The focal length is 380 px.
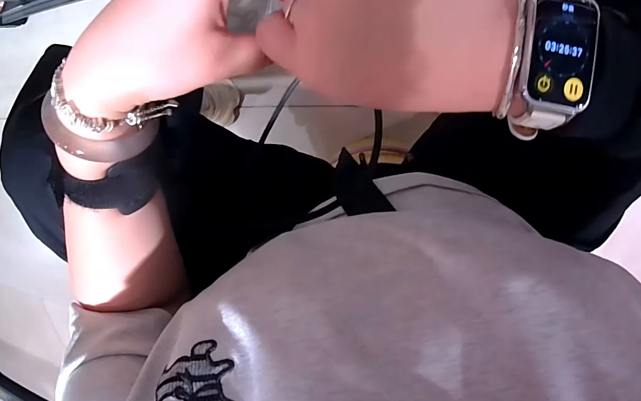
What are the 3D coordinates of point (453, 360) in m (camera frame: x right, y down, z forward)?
(0.056, 0.073, 0.152)

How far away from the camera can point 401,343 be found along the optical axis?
158 millimetres

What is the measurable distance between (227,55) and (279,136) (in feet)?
1.772

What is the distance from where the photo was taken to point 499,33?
113 millimetres

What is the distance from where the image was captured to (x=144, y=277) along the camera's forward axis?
0.764 feet

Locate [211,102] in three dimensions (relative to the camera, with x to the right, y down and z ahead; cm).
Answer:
(-19.2, -16.2, 62.4)

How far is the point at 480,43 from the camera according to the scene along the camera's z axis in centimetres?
11.6

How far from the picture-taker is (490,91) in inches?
4.96

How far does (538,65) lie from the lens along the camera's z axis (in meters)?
0.107

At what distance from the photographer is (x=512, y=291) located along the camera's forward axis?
0.478 ft

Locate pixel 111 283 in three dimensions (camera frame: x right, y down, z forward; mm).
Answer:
(-130, 55, 209)

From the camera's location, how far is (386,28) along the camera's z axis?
0.120m

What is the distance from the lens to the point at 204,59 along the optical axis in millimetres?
149
